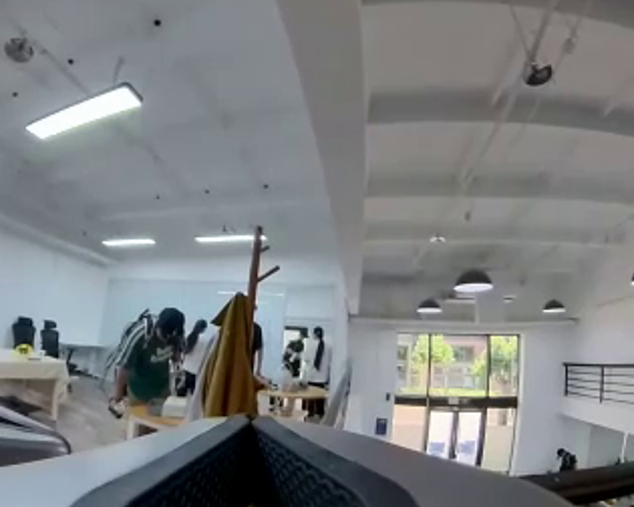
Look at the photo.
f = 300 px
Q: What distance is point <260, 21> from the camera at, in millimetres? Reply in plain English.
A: Point <260, 21> has a depth from the camera of 1909 millimetres.
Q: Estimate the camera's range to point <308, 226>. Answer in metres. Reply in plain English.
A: Point <308, 226> has a depth from the camera of 5.297 metres.
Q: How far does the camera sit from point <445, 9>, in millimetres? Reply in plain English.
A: From the lens, point <445, 9> is about 1915 millimetres away.
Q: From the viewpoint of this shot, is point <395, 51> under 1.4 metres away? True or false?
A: False.
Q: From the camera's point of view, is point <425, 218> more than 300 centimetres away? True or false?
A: True.
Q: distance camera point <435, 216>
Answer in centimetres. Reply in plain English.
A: From the viewpoint of this photo, point <435, 216> is 477.3 centimetres away.
